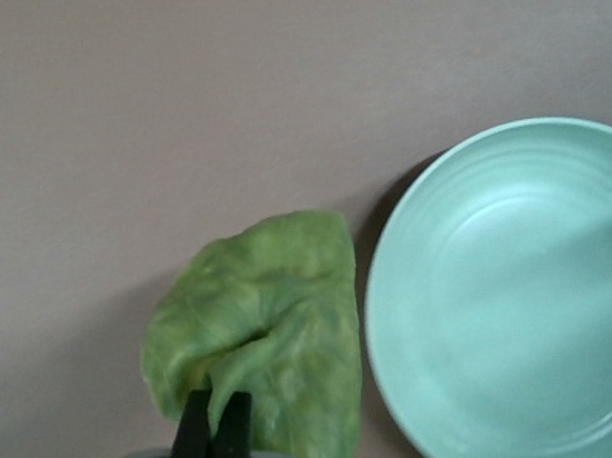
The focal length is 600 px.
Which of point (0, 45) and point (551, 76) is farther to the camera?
point (551, 76)

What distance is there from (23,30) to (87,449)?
218 mm

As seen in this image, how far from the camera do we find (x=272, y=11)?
31.6 centimetres

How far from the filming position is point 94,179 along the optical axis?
11.80 inches

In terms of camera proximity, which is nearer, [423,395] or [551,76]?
[423,395]

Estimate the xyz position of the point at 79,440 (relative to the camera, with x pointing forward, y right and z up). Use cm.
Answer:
(29.6, -11.5, -10.7)

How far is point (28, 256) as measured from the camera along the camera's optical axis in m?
0.294

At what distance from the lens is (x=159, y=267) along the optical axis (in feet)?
0.997

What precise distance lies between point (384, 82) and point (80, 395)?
228 mm

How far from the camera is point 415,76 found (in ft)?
1.073

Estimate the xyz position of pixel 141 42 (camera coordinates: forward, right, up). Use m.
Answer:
(0.305, -0.087, 0.098)

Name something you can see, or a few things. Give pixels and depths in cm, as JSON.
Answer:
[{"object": "lettuce", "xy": [259, 340], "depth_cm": 15.4}]

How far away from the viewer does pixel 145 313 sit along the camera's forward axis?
0.993 ft

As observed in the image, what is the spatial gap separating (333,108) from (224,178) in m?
0.069

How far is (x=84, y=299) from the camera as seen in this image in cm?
29.8

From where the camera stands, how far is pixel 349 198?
12.56 inches

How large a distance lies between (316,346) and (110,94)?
0.205 m

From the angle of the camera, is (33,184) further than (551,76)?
No
